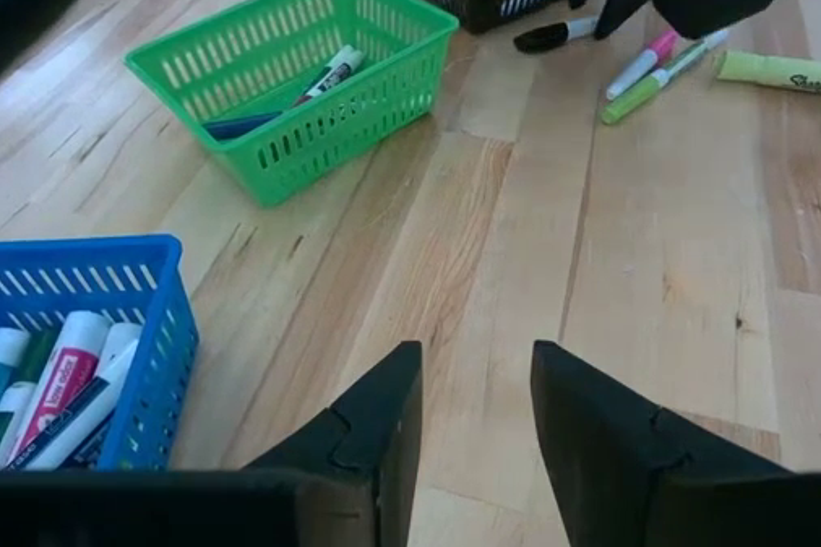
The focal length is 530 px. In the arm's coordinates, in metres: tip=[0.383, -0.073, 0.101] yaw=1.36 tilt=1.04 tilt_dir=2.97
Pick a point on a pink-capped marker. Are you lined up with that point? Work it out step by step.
Pink-capped marker: at (657, 52)
Spot straight below the gripper: (479, 515)
Error right in the picture ≈ 0.131 m
Error up in the picture ≈ 0.272 m
Picture right, in the arm's axes = (cos(yaw), sin(yaw)) = (cos(1.36), sin(1.36)) = (0.209, 0.978)
Picture up, in the arm's axes = (-sin(yaw), cos(yaw)) = (-0.978, 0.209)
Move = error right × picture right + error up × picture up = 0.131 × (0.209, 0.978) + 0.272 × (-0.978, 0.209) = (-0.239, 0.185) m
New position = tip + move = (0.383, -0.073) + (-0.239, 0.185) = (0.144, 0.112) m
Distance to move = √((-0.239)² + 0.185²) = 0.302 m
Lined up (within 0.02 m)? 0.302 ≥ 0.02, so no
